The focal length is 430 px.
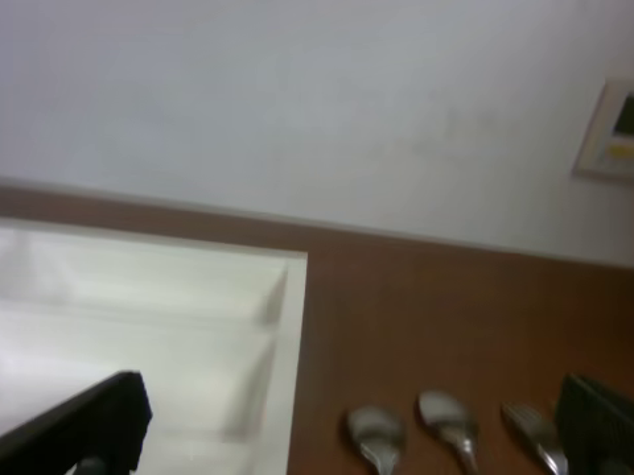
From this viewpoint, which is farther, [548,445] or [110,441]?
[548,445]

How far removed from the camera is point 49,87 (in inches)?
23.07

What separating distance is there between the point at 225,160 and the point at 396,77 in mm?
260

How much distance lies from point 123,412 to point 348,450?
0.25 metres

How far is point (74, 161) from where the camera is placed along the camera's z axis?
2.060 feet

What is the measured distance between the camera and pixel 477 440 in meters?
0.31

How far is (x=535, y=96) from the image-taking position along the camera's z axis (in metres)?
0.55

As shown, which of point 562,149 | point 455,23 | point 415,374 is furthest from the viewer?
point 562,149

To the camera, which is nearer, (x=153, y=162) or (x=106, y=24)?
(x=106, y=24)

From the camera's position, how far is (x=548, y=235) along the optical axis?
0.63m

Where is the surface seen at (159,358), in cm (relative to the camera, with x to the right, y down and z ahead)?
(-12.0, 9.2, 33.6)

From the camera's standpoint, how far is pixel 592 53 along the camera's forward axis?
1.697ft

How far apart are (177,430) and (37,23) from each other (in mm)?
536

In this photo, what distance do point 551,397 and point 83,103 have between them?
65.1 centimetres

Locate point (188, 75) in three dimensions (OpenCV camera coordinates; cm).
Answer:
(-16.6, -21.0, 56.6)

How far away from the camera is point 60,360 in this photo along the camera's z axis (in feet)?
1.11

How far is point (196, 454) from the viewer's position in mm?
237
